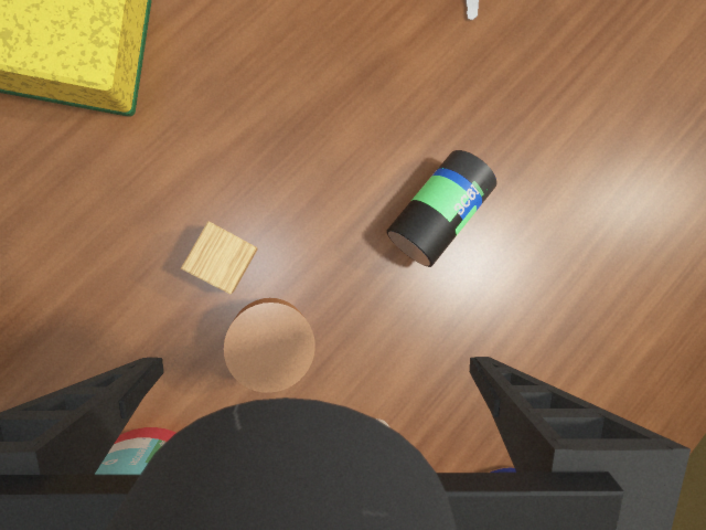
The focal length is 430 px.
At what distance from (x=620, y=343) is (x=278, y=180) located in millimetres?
250

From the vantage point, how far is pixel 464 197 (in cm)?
23.6

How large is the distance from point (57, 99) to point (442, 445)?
0.945ft

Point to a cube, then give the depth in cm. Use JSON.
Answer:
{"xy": [220, 257], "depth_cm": 21.6}

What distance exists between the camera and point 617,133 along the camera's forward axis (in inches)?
11.56

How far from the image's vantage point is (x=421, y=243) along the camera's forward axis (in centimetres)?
23.1

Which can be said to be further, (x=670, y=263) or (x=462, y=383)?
(x=670, y=263)

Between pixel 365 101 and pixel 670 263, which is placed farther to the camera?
pixel 670 263

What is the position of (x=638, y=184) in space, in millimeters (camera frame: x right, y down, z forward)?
(195, -55, 297)

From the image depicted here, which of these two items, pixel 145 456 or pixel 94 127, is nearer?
pixel 145 456

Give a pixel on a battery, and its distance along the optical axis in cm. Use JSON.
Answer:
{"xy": [442, 207], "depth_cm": 23.4}

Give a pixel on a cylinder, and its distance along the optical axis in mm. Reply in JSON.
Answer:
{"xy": [269, 346], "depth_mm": 214}

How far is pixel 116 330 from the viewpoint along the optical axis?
0.231 metres

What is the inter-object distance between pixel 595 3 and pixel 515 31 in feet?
0.210

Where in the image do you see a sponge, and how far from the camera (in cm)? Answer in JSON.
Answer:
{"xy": [74, 52], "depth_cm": 19.3}

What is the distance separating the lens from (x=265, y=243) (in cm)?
24.7

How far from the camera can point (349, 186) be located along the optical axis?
0.842 feet

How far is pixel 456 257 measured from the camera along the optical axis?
27.0cm

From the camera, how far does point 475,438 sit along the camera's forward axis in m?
0.272

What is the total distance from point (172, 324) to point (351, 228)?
0.113 metres

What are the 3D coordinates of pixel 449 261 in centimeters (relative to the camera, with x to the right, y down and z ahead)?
(6.0, -0.2, 26.9)
